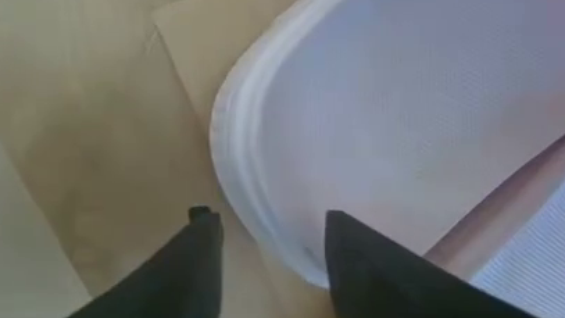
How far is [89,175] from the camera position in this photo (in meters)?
0.11

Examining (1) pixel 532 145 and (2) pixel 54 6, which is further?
(1) pixel 532 145

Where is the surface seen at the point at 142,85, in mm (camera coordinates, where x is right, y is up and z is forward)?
(-37, 19, 115)

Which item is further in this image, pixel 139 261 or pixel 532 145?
pixel 532 145

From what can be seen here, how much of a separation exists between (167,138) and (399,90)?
0.214 feet

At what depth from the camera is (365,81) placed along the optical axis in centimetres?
12.4

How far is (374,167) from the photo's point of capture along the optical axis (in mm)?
128

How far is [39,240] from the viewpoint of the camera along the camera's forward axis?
0.11 meters

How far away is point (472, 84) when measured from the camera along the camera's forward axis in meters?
0.14

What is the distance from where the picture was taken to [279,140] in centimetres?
11.5

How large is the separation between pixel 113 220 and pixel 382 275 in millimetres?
72

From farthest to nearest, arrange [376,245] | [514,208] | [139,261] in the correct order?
1. [514,208]
2. [139,261]
3. [376,245]

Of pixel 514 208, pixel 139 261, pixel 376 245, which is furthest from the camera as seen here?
pixel 514 208

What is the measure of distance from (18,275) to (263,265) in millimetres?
65

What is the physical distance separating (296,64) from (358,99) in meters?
0.02

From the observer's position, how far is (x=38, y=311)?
0.11 meters

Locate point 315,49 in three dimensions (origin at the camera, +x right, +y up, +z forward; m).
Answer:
(0.008, 0.028, 0.117)

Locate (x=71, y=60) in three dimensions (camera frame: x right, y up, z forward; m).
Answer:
(-0.052, 0.024, 0.106)

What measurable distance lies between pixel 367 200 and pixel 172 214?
0.178 ft

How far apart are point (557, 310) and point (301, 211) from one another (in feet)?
0.32

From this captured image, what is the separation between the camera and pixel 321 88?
11.9cm

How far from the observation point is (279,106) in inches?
4.50
